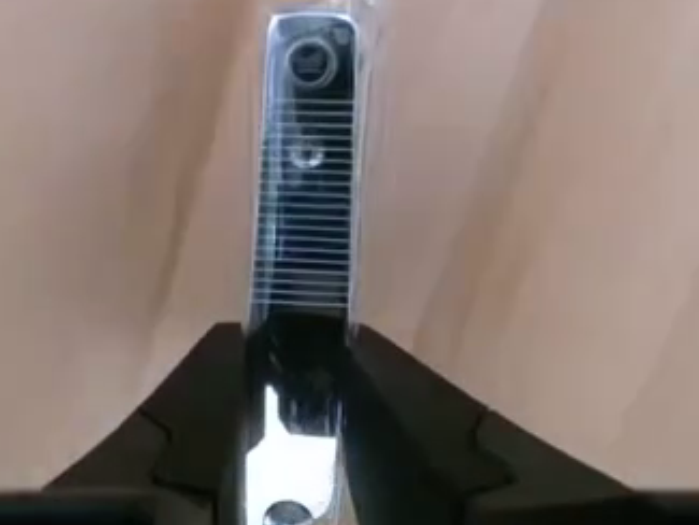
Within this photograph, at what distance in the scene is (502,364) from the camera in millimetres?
140

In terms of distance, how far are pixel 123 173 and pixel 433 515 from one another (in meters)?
0.076

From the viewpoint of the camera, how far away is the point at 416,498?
2.80 inches

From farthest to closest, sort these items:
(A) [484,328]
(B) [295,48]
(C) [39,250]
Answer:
(A) [484,328] > (C) [39,250] > (B) [295,48]

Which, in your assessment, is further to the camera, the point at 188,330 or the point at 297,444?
the point at 188,330

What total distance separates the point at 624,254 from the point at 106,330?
0.317 ft

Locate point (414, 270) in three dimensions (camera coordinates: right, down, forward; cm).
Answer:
(1.1, 0.1, 13.1)

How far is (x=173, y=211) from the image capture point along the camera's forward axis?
11.8cm

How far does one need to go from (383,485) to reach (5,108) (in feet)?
0.272

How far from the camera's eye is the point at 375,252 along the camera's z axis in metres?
0.128

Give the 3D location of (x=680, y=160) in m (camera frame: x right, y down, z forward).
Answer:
(0.058, -0.019, 0.136)

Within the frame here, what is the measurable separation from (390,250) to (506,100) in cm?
3.3

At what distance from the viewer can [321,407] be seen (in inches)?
3.80

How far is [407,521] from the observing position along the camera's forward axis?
7.4cm

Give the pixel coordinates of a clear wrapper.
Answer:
(310, 149)

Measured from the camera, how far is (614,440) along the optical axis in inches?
5.93

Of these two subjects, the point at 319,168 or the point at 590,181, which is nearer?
the point at 319,168

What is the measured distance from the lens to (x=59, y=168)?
0.366 feet
